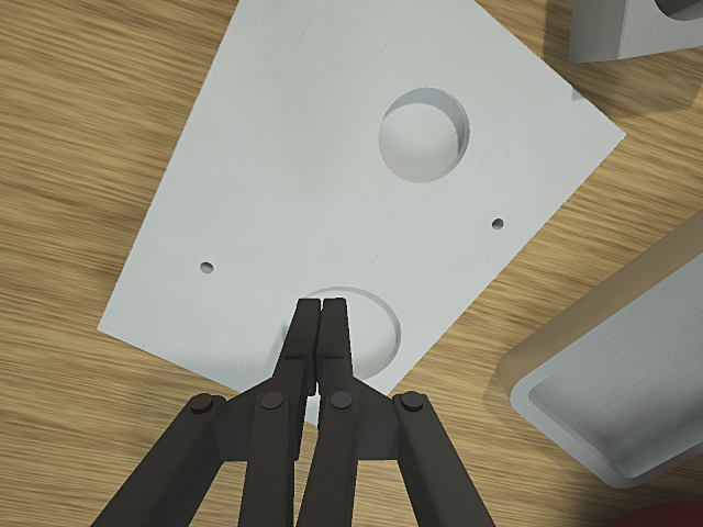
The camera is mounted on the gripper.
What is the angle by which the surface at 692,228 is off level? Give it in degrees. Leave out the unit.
90

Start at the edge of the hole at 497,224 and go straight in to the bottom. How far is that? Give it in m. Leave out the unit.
0.006

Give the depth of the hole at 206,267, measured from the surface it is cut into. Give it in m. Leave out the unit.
0.006

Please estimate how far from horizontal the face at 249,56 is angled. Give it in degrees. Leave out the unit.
0

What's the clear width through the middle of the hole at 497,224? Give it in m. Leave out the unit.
0.005

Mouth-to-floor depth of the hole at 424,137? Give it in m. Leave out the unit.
0.006

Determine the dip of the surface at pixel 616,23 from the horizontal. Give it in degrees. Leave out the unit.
90

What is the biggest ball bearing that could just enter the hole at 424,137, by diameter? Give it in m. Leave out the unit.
0.031

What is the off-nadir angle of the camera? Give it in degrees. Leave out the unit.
26

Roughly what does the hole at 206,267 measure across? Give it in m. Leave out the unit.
0.005

